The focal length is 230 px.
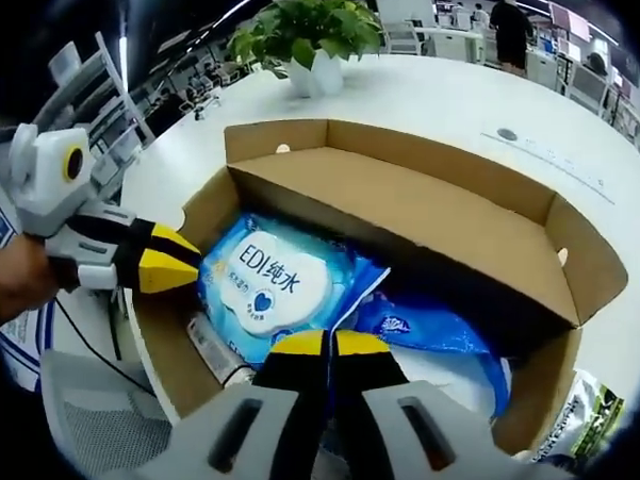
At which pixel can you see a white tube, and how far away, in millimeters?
(210,347), 157 millimeters

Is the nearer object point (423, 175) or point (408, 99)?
point (423, 175)

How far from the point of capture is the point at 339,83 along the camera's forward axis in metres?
0.49

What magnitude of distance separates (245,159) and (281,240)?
98 mm

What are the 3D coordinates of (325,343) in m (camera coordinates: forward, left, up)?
(0.093, -0.002, -0.046)

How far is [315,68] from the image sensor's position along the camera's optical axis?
1.389 ft

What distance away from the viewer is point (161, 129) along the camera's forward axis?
184.0cm

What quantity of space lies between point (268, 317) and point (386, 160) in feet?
0.68

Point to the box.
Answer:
(412, 210)

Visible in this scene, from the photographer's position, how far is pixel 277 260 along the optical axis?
173 mm

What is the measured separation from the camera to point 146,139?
1345 millimetres

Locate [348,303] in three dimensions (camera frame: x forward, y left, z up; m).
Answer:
(0.123, -0.016, -0.036)

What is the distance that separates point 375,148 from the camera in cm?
24.5

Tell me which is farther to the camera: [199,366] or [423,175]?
[423,175]

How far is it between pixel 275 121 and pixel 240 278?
169mm

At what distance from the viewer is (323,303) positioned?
0.456 ft

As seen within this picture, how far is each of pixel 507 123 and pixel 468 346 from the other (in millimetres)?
404

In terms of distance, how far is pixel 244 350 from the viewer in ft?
0.46

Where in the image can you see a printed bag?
[584, 415]

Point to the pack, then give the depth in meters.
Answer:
[268,278], 0.164 meters

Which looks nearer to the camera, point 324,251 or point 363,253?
point 363,253
